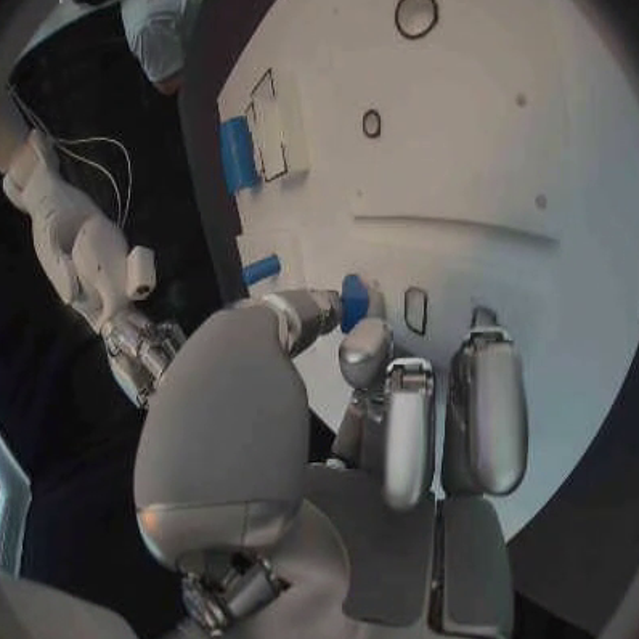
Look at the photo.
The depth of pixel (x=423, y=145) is 8.0 cm.
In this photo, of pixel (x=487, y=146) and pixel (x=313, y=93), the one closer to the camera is pixel (x=487, y=146).
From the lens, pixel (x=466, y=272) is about 8.6 cm away.
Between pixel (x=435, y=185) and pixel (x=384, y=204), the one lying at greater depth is pixel (x=384, y=204).
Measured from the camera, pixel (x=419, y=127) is 7.8 cm away.
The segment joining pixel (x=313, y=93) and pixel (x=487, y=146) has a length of 11.3 cm.
